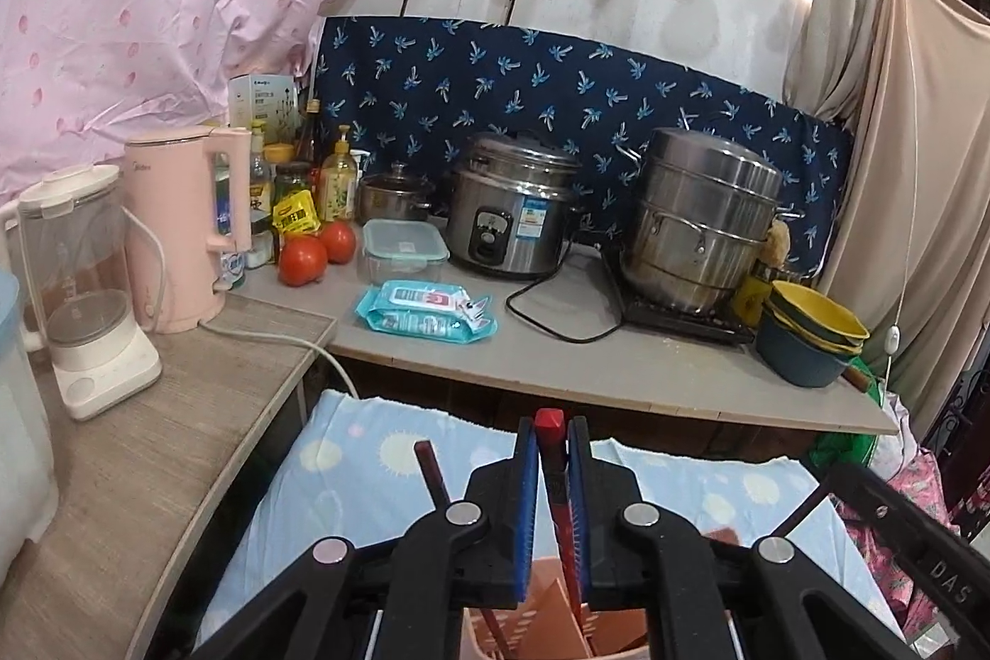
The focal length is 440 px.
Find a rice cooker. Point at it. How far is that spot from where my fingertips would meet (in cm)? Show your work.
Where the fingertips would meet: pixel (551, 428), depth ~ 13.1 cm
Rice cooker: pixel (512, 210), depth ~ 76.5 cm
Ahead = object depth - fingertip depth = 76.5 - 13.1 = 63.4 cm
Right of the fingertips ~ -7.0 cm
Down from the fingertips ~ -22.2 cm
Straight-line distance = sqrt(ahead**2 + right**2 + down**2) = sqrt(63.4**2 + (-7.0)**2 + (-22.2)**2) = 67.5 cm
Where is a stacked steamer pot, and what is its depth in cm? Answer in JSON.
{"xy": [704, 224], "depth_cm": 70.8}
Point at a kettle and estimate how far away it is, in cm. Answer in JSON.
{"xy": [182, 231], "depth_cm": 36.5}
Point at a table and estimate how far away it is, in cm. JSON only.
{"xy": [551, 352], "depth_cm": 64.6}
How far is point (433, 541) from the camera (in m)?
0.067
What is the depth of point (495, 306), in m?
0.731
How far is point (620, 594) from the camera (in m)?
0.062
